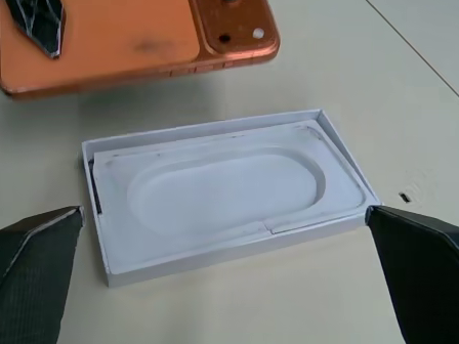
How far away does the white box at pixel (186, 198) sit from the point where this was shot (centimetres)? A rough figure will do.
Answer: roughly 27 centimetres
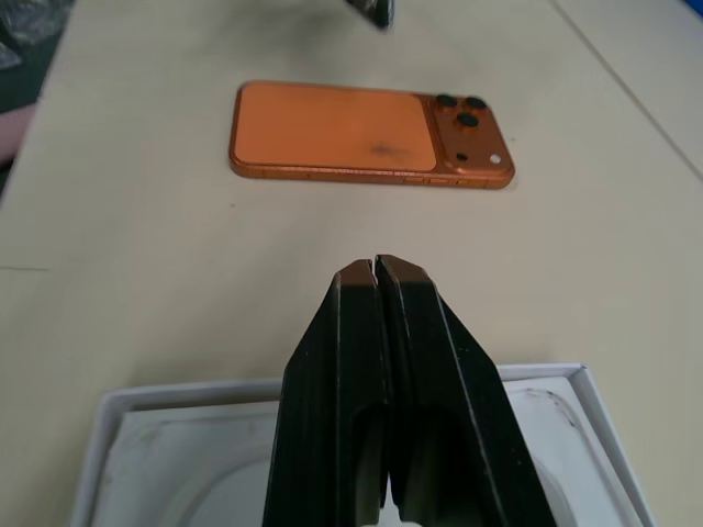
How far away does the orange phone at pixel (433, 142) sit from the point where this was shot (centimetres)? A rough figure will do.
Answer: roughly 26 centimetres
